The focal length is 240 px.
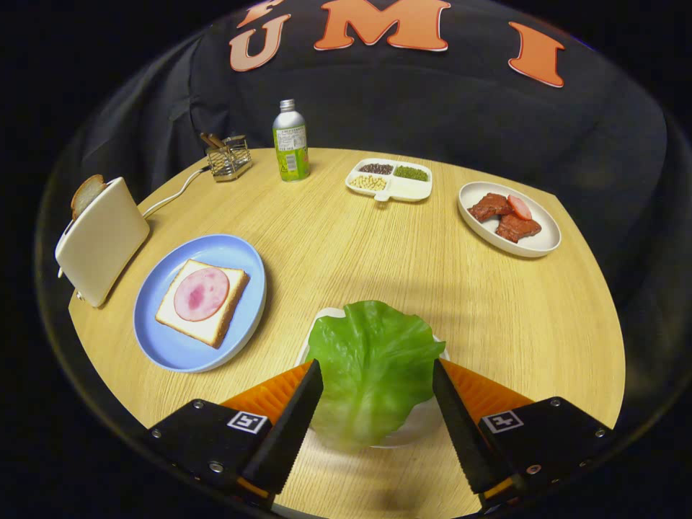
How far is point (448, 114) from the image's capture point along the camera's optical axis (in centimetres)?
45.9

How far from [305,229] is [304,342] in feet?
0.65

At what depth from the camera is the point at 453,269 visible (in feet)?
0.92

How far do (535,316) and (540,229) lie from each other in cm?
19.8

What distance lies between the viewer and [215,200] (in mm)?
455

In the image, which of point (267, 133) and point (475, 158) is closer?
point (475, 158)

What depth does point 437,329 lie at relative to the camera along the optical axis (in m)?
0.23

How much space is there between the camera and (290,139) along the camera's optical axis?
0.38 metres

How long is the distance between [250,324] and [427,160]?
57.3cm

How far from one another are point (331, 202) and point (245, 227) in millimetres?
156

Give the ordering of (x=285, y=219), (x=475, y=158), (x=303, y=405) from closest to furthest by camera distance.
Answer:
(x=303, y=405) → (x=285, y=219) → (x=475, y=158)

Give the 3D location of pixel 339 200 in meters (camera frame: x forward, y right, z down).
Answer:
(0.407, -0.013, -0.119)

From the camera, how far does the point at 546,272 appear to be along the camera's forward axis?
25.9 cm

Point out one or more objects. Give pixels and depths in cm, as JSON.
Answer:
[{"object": "light wooden table", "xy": [374, 238], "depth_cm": 33.1}]

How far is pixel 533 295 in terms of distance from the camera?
235mm

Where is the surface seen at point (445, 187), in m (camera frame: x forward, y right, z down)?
(0.427, 0.194, -0.171)

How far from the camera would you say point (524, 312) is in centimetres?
22.2

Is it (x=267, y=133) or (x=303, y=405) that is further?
(x=267, y=133)
